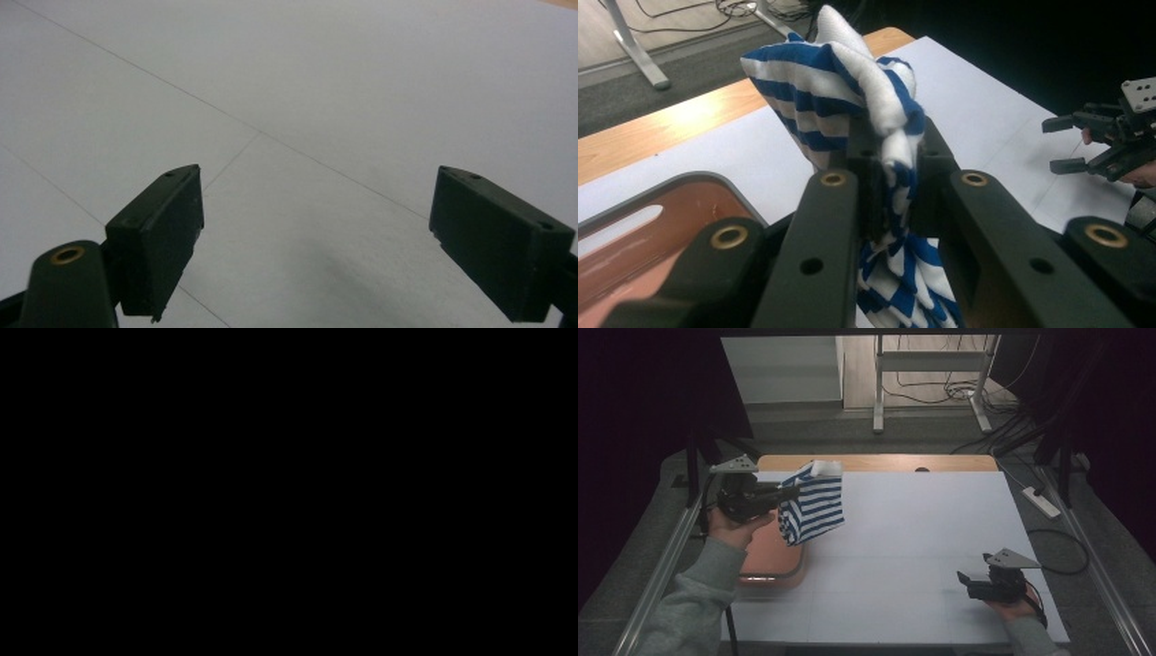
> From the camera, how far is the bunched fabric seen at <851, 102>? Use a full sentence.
As far as I can tell, the bunched fabric seen at <851, 102> is 10.9cm from the camera.
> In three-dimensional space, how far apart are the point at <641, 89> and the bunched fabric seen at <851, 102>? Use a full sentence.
The distance of the point at <641, 89> from the bunched fabric seen at <851, 102> is about 167.1cm.
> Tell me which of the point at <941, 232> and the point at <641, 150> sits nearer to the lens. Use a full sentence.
Comparing how far the point at <941, 232> and the point at <641, 150> are from the camera, the nearer is the point at <941, 232>.
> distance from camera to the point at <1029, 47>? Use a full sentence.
Looking through the camera, the point at <1029, 47> is about 73.6cm away.
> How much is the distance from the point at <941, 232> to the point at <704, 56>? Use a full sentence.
From the point at <941, 232> to the point at <704, 56> it is 187.5cm.
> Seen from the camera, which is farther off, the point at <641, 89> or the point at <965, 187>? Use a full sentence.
Between the point at <641, 89> and the point at <965, 187>, the greater distance from the camera belongs to the point at <641, 89>.
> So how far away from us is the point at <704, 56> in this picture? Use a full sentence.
The range from the camera to the point at <704, 56> is 160.8cm.
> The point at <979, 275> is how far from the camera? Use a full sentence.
The point at <979, 275> appears at a camera distance of 6.7cm.
